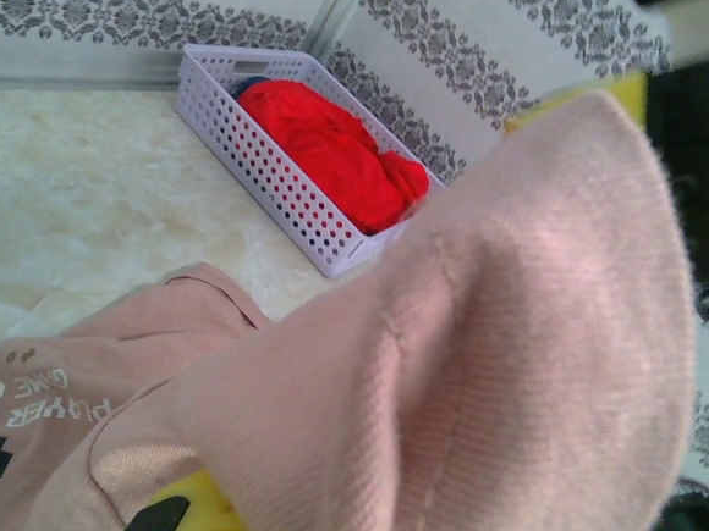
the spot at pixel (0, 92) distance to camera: 47.6 cm.
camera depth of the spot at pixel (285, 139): 57.3 cm.
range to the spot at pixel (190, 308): 39.9 cm.
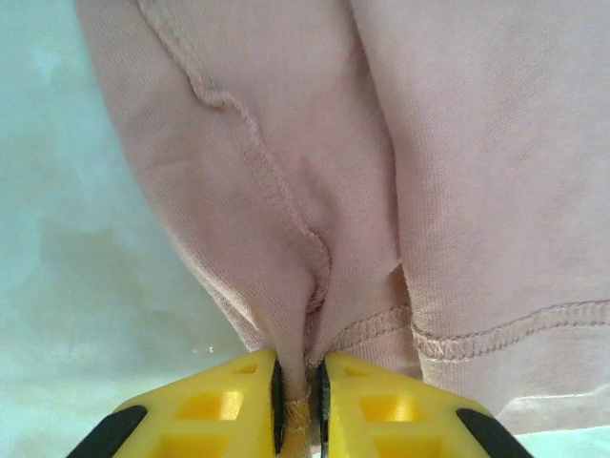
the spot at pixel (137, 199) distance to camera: 9.7 cm.
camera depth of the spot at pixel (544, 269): 10.2 cm.
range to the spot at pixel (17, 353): 10.7 cm.
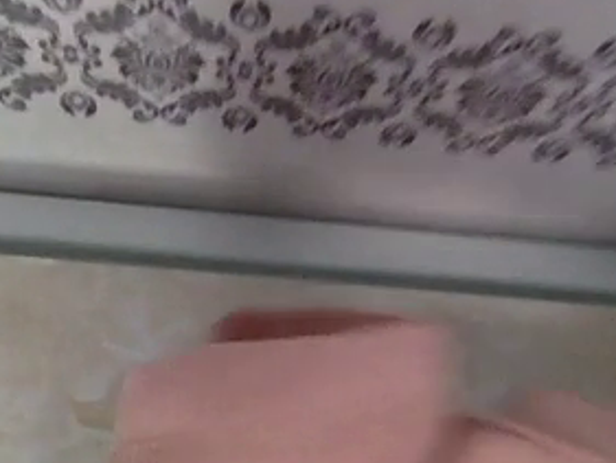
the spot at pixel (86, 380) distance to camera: 30.9 cm.
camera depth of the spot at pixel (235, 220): 34.9 cm.
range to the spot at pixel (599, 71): 28.9 cm.
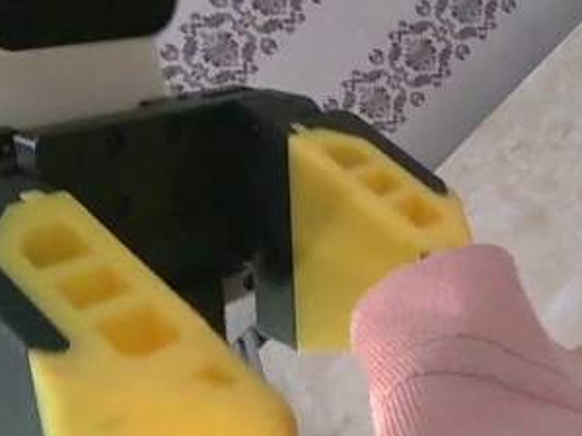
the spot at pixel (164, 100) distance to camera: 19.1 cm.
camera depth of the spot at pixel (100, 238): 13.7 cm.
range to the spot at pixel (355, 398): 56.8 cm.
